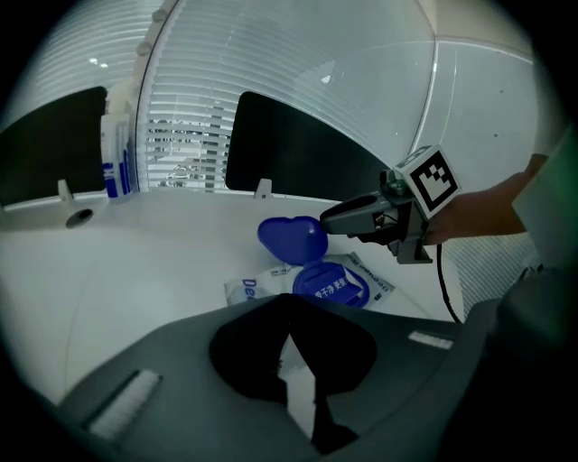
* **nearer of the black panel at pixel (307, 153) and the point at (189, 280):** The point at (189, 280)
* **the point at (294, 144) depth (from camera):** 32.3 cm
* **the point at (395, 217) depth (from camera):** 14.5 cm
